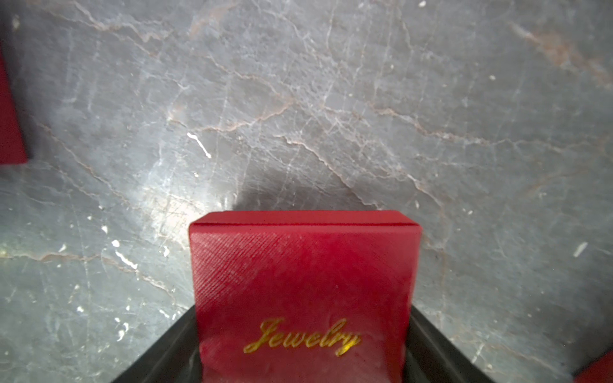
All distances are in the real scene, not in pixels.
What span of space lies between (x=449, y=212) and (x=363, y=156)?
0.053 m

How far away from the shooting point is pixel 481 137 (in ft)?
0.348

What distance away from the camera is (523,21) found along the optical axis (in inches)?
3.89

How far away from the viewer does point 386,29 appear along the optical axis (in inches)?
3.95

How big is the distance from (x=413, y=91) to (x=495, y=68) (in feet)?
0.128

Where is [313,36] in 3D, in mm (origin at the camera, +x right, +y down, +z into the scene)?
(6, -68, 101)

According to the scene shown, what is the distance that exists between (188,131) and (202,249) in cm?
6.3

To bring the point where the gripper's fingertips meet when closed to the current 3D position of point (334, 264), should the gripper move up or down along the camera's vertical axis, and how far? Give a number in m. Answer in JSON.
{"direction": "up", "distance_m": 0.027}

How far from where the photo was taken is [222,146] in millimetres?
109

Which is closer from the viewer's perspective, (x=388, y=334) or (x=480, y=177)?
(x=388, y=334)

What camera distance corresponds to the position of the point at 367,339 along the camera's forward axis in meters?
0.077

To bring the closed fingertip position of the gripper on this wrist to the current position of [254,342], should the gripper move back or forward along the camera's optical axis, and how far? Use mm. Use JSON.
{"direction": "back", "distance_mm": 18}

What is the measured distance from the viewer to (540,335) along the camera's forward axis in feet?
0.394

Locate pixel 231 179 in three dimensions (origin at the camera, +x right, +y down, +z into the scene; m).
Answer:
(-0.036, -0.006, 0.111)

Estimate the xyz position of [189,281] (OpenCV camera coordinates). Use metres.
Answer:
(-0.062, 0.047, 0.119)

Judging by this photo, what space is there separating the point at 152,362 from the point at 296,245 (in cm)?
5.3

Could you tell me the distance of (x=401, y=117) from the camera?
0.346ft

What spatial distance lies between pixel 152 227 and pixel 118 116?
0.181 feet

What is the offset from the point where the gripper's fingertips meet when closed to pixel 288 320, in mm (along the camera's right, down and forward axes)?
(-5, -8, -20)

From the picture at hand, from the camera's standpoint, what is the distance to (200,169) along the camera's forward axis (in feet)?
0.363

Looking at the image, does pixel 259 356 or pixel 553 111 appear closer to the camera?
pixel 259 356

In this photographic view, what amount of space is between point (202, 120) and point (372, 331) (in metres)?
0.114

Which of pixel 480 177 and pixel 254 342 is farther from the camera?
pixel 480 177

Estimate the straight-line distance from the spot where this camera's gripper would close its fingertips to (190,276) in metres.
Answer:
0.066

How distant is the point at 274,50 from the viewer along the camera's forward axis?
0.102 meters
